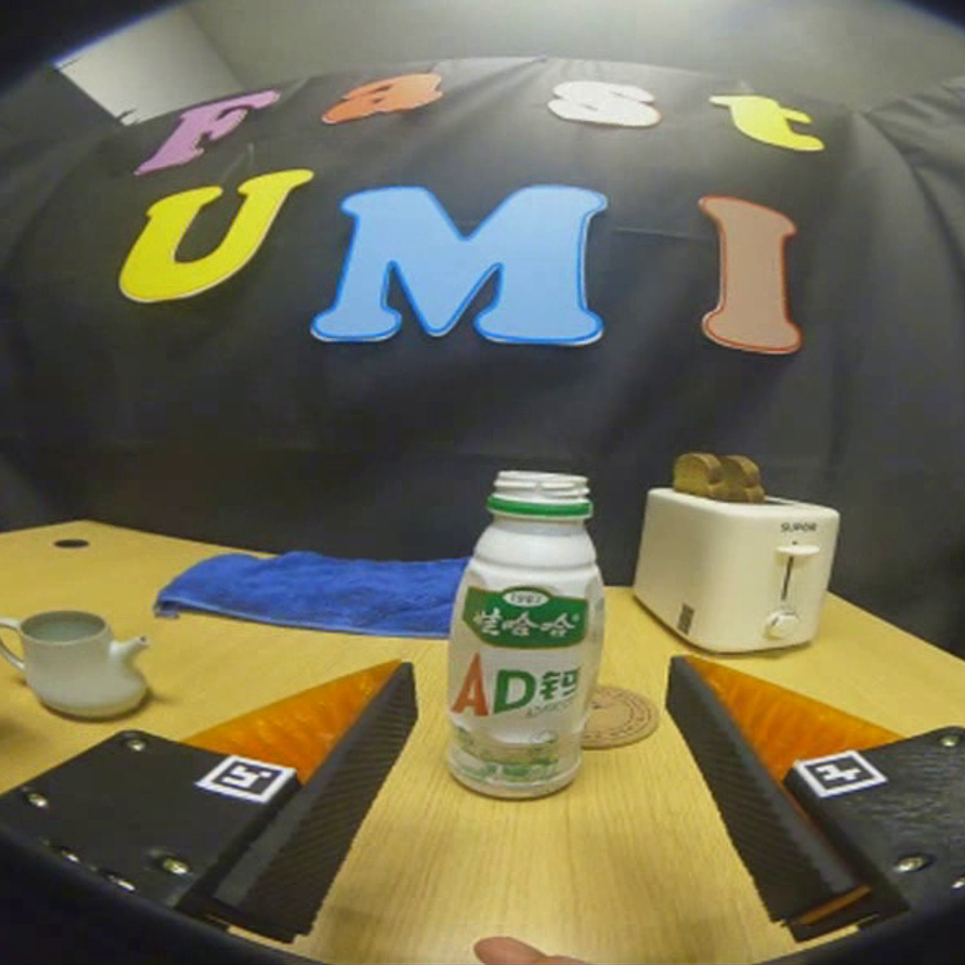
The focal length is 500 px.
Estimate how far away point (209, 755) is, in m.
0.071
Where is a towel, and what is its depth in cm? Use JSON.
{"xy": [306, 591], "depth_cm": 41.1}
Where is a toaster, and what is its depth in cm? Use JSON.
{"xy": [735, 559], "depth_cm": 36.4}
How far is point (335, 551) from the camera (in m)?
0.601
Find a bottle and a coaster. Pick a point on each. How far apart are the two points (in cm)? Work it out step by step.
Bottle: pixel (531, 600), depth ≈ 17.2 cm
Coaster: pixel (626, 717), depth ≈ 28.0 cm
Offset in the image plane ≈ 13.2 cm
Depth offset = 28.0 − 17.2 = 10.8 cm
Distance = √(offset in the image plane² + depth offset²) = √(13.2² + 10.8²) = 17.1 cm
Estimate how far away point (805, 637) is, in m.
0.376
